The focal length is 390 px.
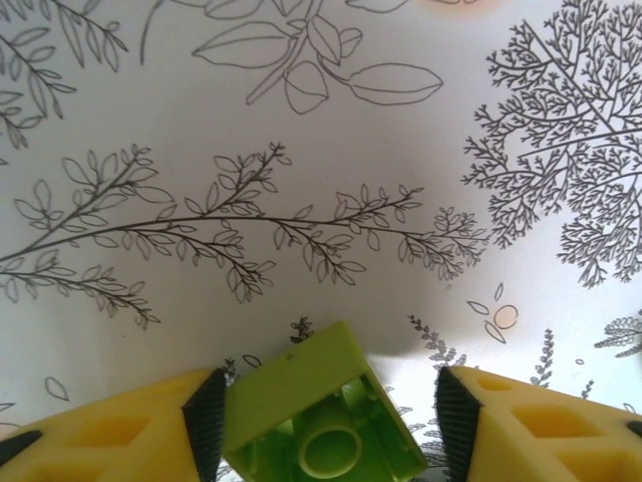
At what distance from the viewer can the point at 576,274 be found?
0.350ft

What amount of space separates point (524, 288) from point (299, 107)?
7.5cm

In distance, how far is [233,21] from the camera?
0.235 ft

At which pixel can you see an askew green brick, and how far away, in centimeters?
[300, 402], 7.6 centimeters

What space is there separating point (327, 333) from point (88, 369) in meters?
0.054

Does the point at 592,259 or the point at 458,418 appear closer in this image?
the point at 458,418

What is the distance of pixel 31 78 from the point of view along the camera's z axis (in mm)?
68

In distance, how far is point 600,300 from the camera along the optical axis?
0.111m

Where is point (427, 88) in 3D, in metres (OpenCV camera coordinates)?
(0.022, -0.033, 0.083)

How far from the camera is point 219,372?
91mm

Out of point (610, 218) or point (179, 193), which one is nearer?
point (179, 193)

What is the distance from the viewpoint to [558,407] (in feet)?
0.227

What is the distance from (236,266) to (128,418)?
0.035m

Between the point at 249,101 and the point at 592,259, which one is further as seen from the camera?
the point at 592,259

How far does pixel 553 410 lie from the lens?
2.73 inches

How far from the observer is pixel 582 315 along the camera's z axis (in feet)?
0.366

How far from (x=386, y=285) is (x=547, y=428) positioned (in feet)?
0.139

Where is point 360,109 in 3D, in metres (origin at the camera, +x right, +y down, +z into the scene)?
(0.008, -0.027, 0.081)
